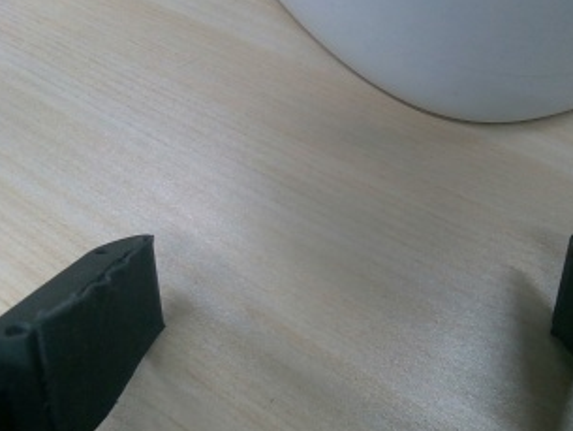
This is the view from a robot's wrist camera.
The spot at pixel (136, 174) lies at roughly 12.2cm from the camera.
The spot at pixel (545, 347) appears at a camera distance of 9.1cm.
Between the spot at pixel (389, 53) and the spot at pixel (282, 49), the one lying at greater depth is the spot at pixel (282, 49).
The z-distance from the camera to the spot at pixel (511, 106) is 10.8cm.
The distance from the camera to the spot at pixel (275, 228) is 11.1cm.
The distance from the camera to the spot at pixel (139, 345) is 7.6cm.
